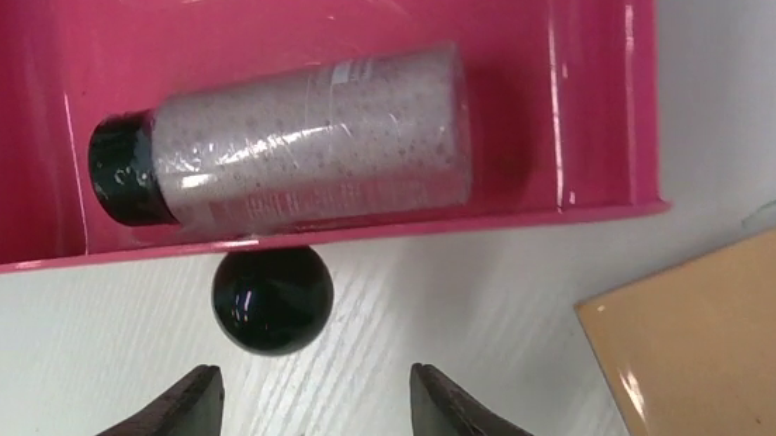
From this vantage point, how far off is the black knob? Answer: 14.1 cm
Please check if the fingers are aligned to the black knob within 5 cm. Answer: yes
